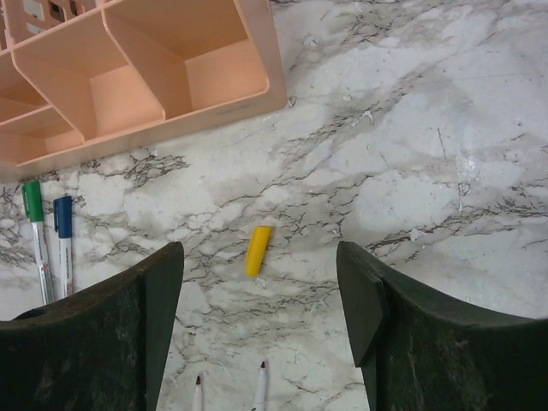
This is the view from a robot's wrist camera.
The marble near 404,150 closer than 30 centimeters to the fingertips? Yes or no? Yes
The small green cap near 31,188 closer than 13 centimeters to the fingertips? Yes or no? No
